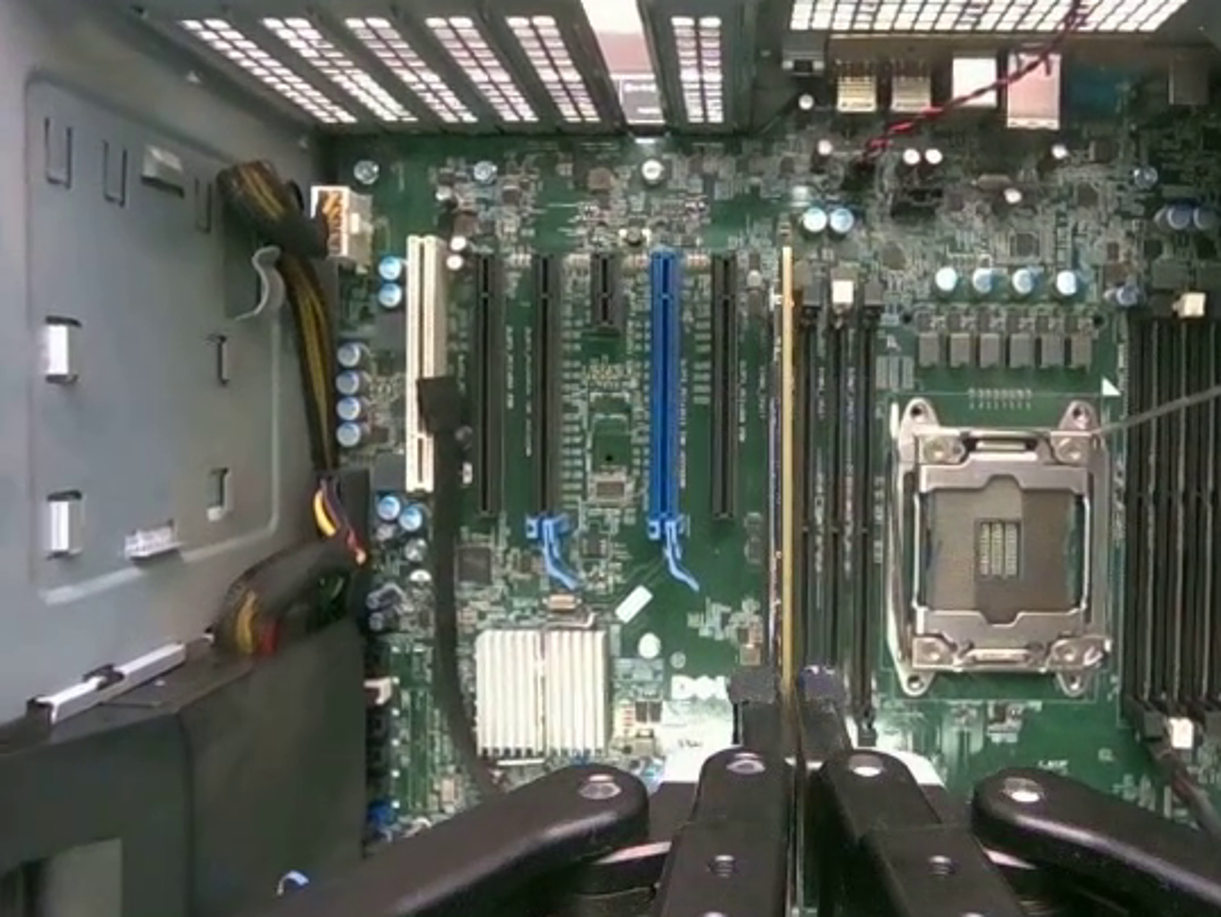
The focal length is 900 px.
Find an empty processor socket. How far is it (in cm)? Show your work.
Location: (992, 539)
Edges: (996, 669), (999, 429)
Span in the image = sqrt((999 - 996)^2 + (669 - 429)^2) = 240 px
Actual span ≈ 8.2 cm
Depth = focal length * actual span / span in the image = 900 * 8.2 / 240 = 30.7 cm
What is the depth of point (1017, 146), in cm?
29.9
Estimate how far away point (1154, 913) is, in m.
0.087
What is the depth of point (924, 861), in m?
0.084
